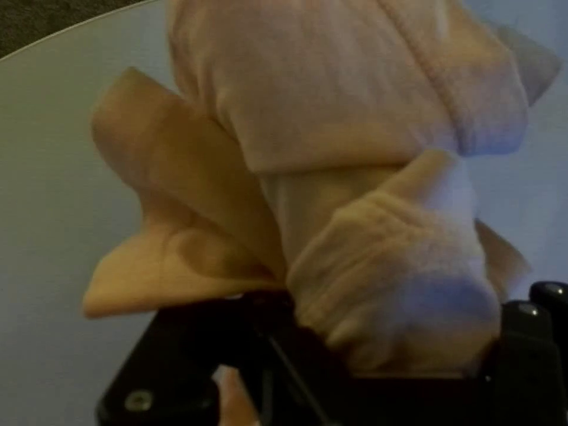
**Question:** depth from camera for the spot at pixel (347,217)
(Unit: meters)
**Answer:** 0.101 m

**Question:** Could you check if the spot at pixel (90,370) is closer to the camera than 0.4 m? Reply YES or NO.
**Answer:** YES

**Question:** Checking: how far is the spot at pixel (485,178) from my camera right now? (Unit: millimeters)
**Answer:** 273 mm

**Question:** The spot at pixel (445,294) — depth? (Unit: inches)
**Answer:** 3.9 in

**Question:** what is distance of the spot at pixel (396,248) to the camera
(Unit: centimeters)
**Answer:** 9.7 cm

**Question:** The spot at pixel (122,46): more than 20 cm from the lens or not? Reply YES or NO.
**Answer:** YES

